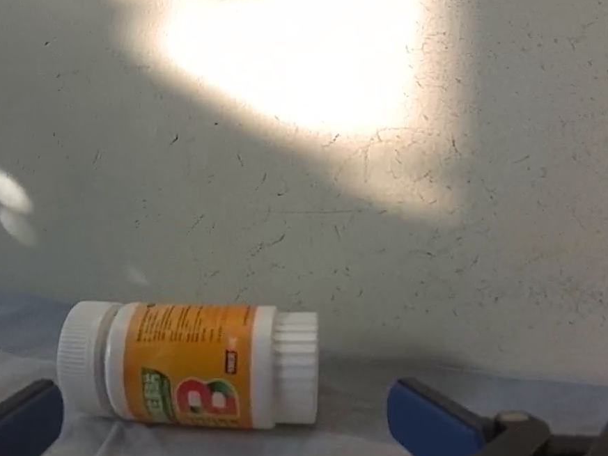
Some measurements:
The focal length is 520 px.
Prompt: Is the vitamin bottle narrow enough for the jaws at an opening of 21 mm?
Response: no

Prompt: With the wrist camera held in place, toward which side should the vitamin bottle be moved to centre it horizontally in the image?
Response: right

